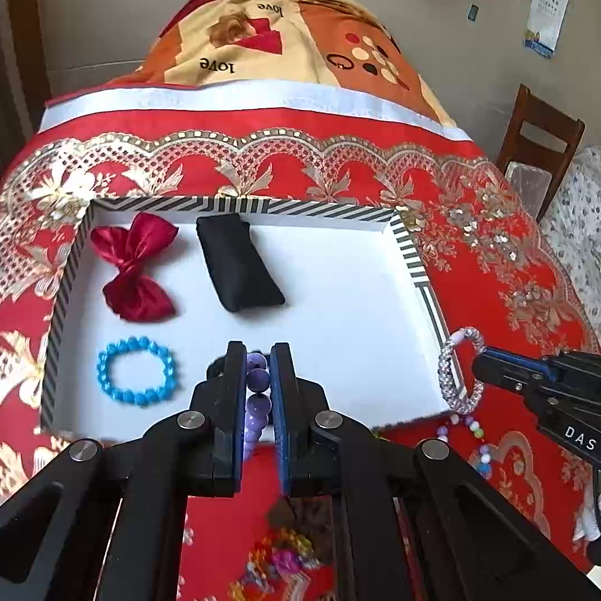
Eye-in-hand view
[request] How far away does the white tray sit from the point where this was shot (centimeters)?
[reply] 32.1 cm
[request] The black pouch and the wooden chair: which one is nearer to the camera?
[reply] the black pouch
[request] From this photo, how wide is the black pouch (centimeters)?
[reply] 4.7 cm
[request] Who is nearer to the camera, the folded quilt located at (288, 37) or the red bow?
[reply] the red bow
